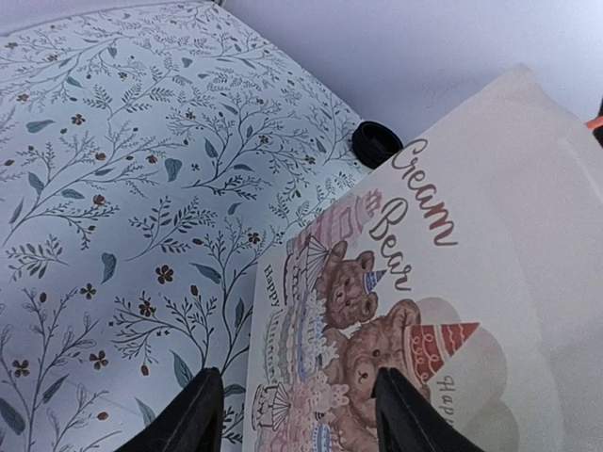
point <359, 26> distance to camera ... 59 cm
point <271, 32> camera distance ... 67 cm
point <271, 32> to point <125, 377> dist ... 74 cm
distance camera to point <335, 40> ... 63 cm
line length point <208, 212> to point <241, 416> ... 20 cm
